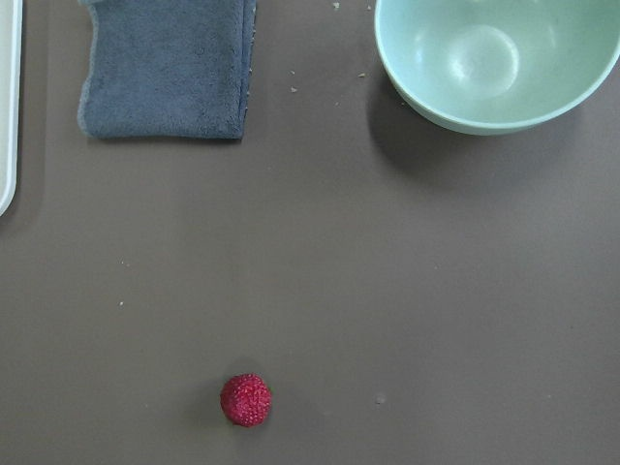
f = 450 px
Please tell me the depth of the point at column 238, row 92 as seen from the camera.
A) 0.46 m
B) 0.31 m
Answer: B
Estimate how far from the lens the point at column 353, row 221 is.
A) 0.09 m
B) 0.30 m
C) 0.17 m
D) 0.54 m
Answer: B
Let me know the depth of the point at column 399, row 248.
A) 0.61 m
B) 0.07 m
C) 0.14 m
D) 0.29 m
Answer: D
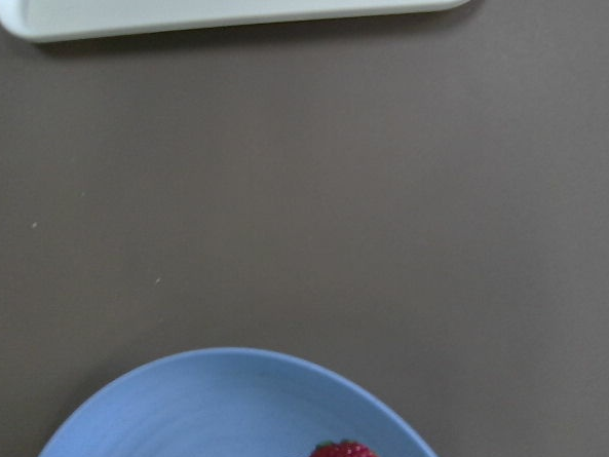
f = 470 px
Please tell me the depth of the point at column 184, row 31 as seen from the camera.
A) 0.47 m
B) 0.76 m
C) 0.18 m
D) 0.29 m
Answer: D
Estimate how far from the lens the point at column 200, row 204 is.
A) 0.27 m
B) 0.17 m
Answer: A
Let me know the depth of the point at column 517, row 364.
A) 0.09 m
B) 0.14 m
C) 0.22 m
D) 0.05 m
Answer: C
